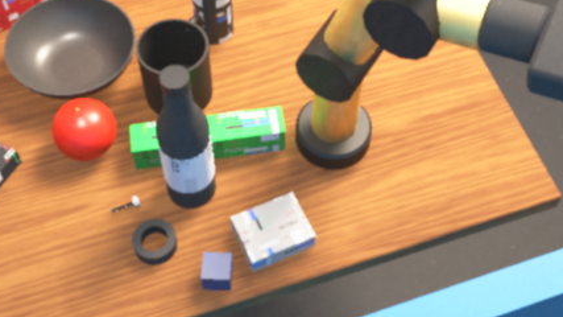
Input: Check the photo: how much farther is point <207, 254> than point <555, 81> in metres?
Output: About 0.275 m.
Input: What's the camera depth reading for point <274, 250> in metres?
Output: About 1.023 m.
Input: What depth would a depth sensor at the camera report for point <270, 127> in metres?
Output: About 1.091 m.
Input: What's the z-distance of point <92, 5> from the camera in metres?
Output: About 1.198 m.
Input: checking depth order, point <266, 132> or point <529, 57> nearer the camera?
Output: Point <529, 57>.
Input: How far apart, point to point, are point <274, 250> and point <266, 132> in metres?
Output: About 0.152 m.
